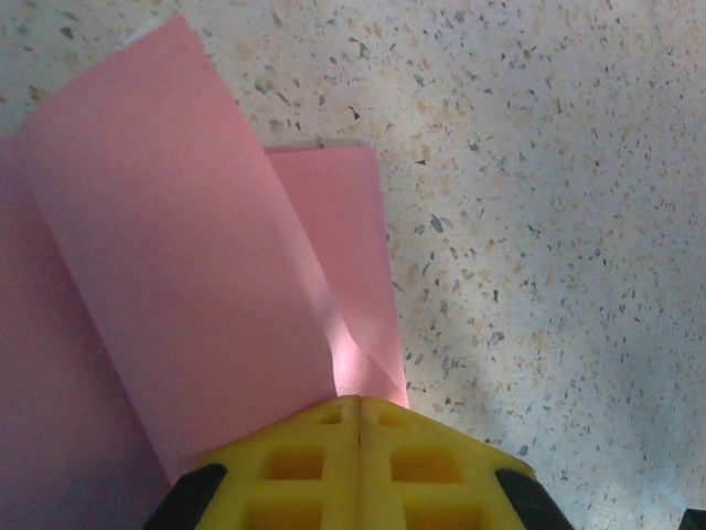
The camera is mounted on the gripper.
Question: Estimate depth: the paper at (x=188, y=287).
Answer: Relative to the camera, the paper at (x=188, y=287) sits at a depth of 7.1 cm.

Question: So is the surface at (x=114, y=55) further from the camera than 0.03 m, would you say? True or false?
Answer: True

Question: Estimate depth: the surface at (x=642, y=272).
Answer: The surface at (x=642, y=272) appears at a camera distance of 16.9 cm.

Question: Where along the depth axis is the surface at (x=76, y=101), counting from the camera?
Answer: The estimated depth of the surface at (x=76, y=101) from the camera is 6.3 cm.

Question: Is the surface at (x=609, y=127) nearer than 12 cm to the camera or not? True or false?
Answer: False

